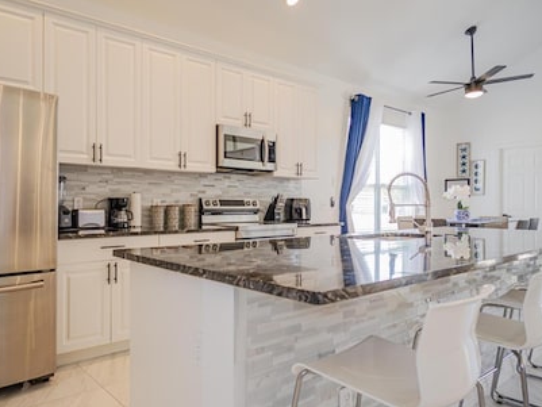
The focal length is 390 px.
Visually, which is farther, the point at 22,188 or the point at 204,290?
the point at 22,188

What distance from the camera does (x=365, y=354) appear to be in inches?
49.3

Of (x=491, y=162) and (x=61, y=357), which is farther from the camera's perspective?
(x=491, y=162)

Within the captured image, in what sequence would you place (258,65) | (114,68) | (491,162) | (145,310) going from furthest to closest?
(491,162), (258,65), (114,68), (145,310)

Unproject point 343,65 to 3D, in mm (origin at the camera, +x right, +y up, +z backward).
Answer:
(885, 1695, -5040)

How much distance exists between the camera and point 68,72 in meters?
2.83

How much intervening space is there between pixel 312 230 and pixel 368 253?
2876 millimetres

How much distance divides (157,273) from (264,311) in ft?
1.52

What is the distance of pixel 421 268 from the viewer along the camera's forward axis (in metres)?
1.18

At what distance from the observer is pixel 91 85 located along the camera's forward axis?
294 cm

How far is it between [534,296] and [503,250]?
0.84 ft

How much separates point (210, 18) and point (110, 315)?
278 centimetres

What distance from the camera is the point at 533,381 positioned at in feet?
8.58

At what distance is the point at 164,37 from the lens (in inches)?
138

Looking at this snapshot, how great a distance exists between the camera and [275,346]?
4.14 ft

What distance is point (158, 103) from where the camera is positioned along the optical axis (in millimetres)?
3319

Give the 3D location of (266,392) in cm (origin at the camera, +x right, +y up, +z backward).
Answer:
(-2, -61, -124)

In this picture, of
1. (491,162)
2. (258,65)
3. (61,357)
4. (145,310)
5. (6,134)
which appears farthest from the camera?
(491,162)

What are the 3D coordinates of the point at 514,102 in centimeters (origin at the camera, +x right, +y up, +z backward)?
(359, 149, -621)

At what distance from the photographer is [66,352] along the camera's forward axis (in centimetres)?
255

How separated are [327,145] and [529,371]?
3212mm

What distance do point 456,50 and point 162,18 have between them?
13.0 feet

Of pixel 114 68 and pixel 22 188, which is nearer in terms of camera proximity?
pixel 22 188
